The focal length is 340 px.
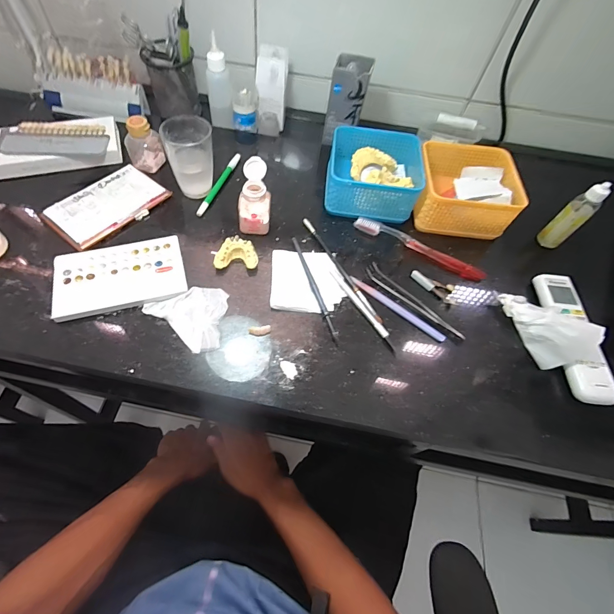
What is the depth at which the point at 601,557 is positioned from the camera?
1041mm

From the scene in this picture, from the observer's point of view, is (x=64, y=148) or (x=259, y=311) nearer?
(x=259, y=311)

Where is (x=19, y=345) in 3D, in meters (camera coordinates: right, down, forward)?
(-0.324, 0.043, 0.354)

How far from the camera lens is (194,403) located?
515 mm

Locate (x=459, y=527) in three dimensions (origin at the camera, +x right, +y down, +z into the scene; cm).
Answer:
(47.0, 69.0, 107.2)

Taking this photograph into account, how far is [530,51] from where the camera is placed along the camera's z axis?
1.852 ft

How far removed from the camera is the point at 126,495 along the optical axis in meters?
0.405

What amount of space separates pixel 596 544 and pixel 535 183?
112.2cm

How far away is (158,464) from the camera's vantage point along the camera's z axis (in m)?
0.479

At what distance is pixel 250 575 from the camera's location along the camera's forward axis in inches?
15.69

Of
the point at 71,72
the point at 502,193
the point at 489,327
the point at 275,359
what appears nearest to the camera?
the point at 275,359

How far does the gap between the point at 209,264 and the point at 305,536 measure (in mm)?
368

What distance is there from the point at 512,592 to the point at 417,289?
1.473 m

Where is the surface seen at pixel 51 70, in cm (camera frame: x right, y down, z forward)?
(-43.2, -39.8, 54.6)

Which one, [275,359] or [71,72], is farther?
[71,72]

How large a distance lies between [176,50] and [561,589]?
177.4 centimetres

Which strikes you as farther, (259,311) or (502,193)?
(502,193)

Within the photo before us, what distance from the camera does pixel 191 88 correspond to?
2.022 ft

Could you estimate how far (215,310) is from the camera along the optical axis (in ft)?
1.340

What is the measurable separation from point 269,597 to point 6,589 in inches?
10.42

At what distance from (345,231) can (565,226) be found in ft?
1.043

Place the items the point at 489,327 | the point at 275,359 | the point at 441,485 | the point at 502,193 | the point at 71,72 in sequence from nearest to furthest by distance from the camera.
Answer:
the point at 275,359
the point at 489,327
the point at 502,193
the point at 71,72
the point at 441,485

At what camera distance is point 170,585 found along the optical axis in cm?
37.7
